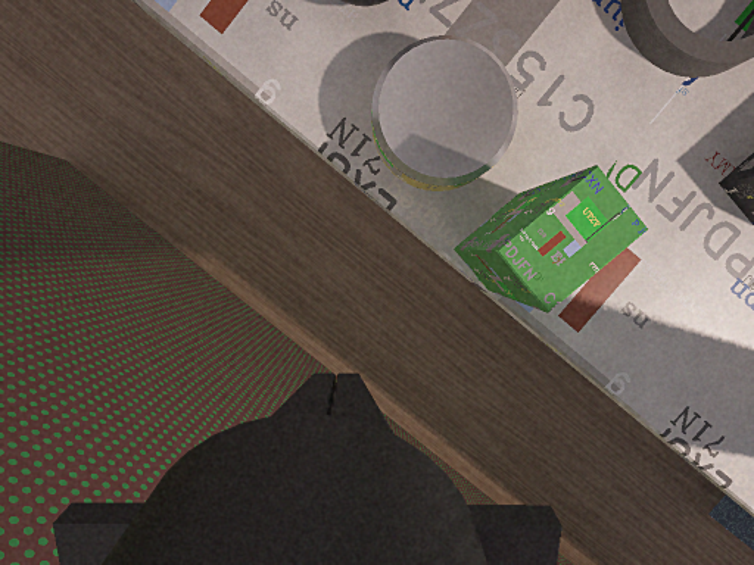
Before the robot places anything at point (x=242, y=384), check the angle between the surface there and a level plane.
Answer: 90 degrees
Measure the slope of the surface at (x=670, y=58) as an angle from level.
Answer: 90 degrees
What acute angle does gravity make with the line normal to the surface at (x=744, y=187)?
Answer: 90 degrees
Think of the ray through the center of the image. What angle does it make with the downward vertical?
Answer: 5 degrees
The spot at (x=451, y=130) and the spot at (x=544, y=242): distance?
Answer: 10 cm
